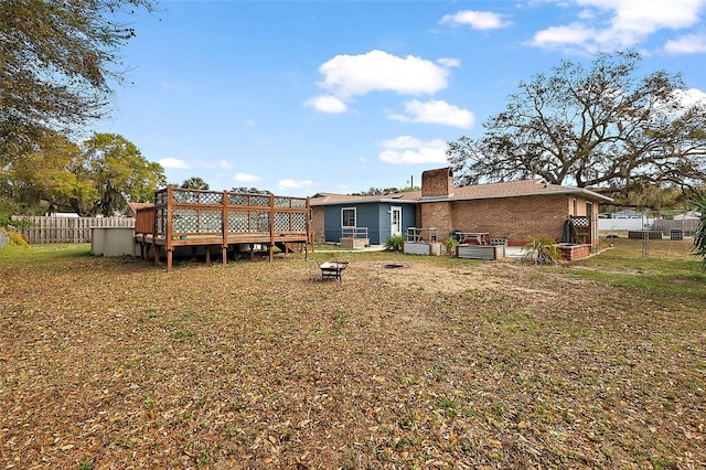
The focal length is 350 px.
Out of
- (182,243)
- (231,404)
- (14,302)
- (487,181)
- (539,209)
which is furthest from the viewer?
(487,181)

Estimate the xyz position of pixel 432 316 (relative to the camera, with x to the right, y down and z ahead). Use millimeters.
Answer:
(1204, 1221, 5238)

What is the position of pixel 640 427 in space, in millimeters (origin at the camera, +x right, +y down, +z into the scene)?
(2036, 1364, 2465)

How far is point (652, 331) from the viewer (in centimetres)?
451

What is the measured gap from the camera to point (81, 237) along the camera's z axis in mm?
21797

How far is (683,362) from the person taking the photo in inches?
140

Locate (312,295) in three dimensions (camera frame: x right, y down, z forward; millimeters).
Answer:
(-755, 1127, 6523)

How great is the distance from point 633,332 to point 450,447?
3702 mm

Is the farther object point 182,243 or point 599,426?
point 182,243

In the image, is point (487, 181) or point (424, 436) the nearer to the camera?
point (424, 436)

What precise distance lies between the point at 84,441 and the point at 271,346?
1.84 meters

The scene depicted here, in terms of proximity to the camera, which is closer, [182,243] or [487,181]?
[182,243]

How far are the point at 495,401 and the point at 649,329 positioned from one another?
3276 millimetres

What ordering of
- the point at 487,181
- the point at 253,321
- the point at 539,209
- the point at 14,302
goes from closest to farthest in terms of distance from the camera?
the point at 253,321
the point at 14,302
the point at 539,209
the point at 487,181

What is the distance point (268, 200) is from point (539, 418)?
32.9ft

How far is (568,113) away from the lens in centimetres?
2330

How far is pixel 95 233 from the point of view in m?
12.7

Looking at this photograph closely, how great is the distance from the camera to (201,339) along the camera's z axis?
164 inches

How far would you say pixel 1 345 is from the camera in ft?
12.9

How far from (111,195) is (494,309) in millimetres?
35213

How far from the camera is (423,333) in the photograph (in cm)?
444

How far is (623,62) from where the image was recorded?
68.6 ft

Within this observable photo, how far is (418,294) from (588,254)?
994cm
